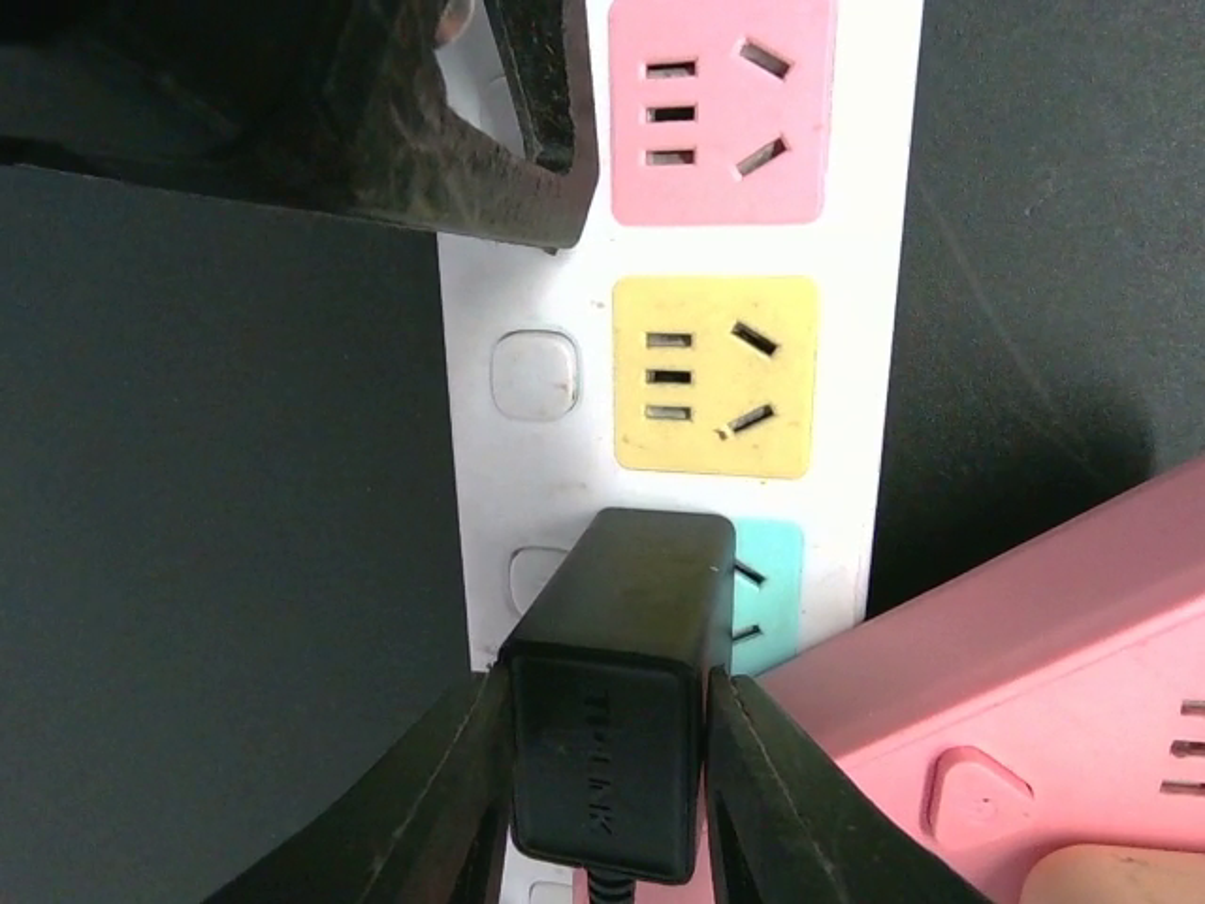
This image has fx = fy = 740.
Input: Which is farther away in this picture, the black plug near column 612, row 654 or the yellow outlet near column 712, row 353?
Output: the yellow outlet
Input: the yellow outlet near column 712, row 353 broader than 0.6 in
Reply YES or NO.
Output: YES
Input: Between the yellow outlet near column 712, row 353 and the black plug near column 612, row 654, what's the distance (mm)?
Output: ~55 mm
